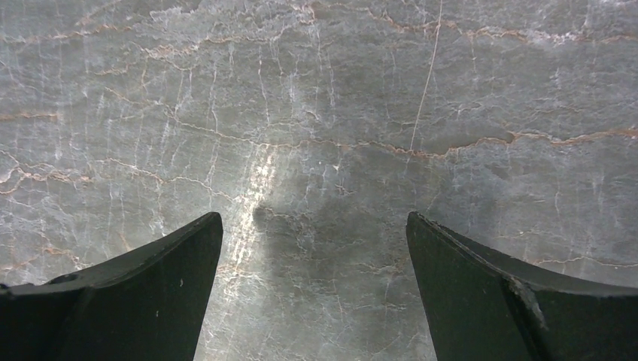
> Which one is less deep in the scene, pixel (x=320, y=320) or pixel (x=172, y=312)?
Pixel (x=172, y=312).
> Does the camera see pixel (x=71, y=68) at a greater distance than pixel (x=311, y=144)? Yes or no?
Yes.
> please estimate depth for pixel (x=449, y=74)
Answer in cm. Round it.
About 16 cm.
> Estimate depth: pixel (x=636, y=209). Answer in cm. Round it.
About 14 cm.
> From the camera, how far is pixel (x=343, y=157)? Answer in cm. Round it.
About 17 cm.
